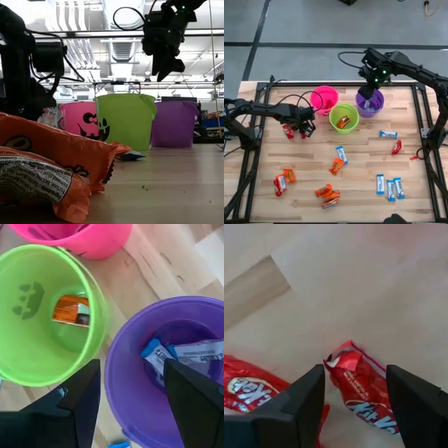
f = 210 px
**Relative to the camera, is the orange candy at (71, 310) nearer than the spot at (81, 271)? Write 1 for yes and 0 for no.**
0

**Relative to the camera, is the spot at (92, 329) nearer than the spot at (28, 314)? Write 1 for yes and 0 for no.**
1

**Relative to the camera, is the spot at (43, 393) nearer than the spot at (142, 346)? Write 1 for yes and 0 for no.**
0

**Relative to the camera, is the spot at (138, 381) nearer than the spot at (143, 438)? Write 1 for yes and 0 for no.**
0

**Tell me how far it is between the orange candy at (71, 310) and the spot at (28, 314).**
roughly 6.4 cm

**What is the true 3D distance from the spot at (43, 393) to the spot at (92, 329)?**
roughly 21.3 cm

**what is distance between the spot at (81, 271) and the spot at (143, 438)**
roughly 16.9 cm

